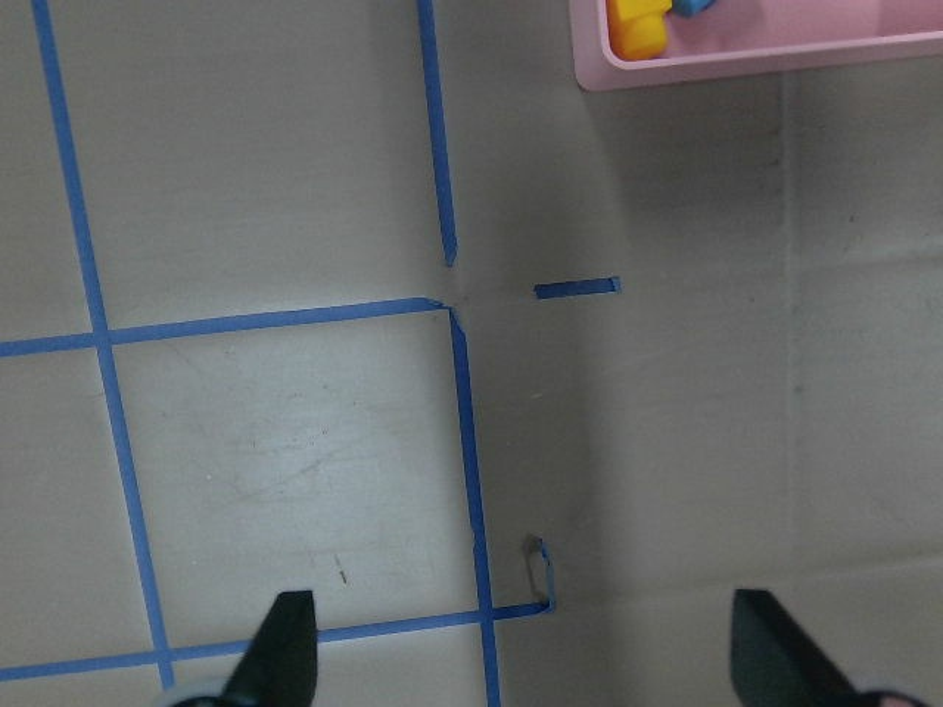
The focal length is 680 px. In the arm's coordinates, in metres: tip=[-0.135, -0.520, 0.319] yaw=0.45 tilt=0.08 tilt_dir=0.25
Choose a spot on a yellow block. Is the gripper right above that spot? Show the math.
Yellow block: at (641, 28)
Where the gripper would land: (460, 378)
Gap right in the picture ~ 0.106 m
Gap up in the picture ~ 0.213 m
Picture right, in the arm's axes = (cos(yaw), sin(yaw)) = (cos(0.45), sin(0.45)) = (0.900, 0.435)
Picture up, in the arm's axes = (-sin(yaw), cos(yaw)) = (-0.435, 0.900)
Move = gap right * picture right + gap up * picture up = 0.106 * (0.900, 0.435) + 0.213 * (-0.435, 0.900) = (0.003, 0.238) m
Goal = tip + move = (-0.135, -0.520) + (0.003, 0.238) = (-0.132, -0.282) m
Length of the move = sqrt(0.003**2 + 0.238**2) = 0.238 m
Lined up (within 0.02 m)? 0.238 >= 0.02, so no
